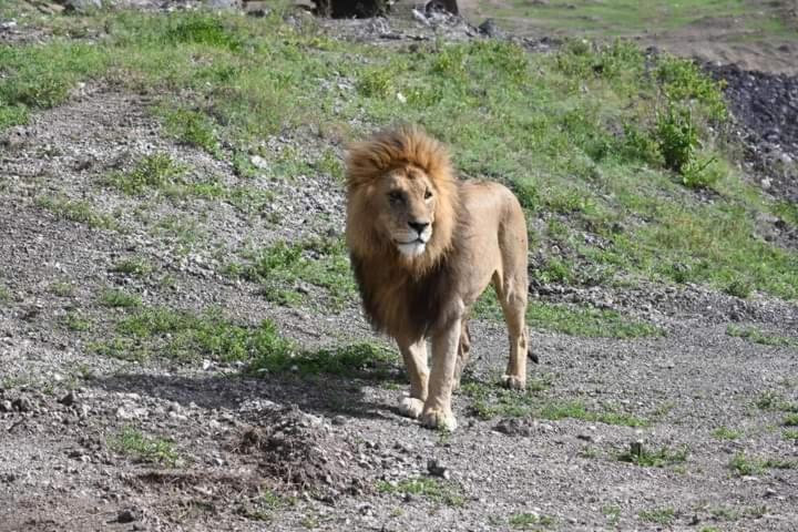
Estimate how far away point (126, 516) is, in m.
6.88
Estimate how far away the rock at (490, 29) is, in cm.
2357.8
